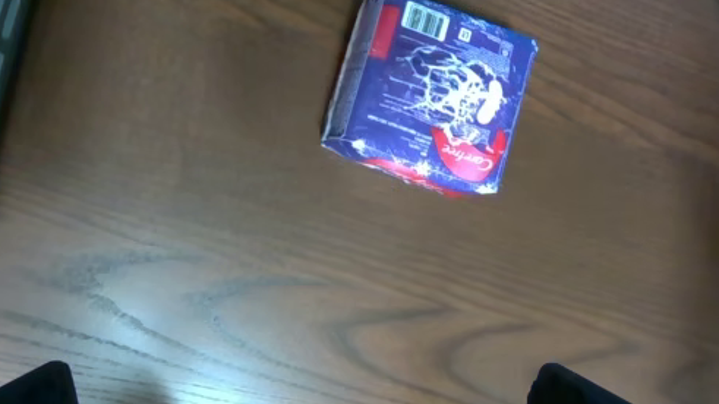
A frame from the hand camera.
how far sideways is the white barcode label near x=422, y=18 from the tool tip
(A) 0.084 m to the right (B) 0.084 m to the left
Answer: A
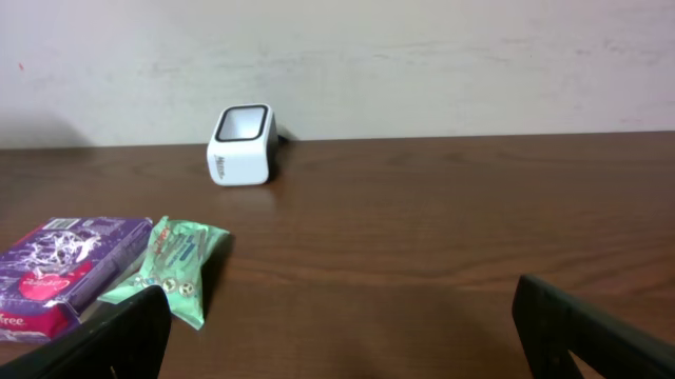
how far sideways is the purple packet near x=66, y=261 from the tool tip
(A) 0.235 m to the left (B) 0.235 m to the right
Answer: A
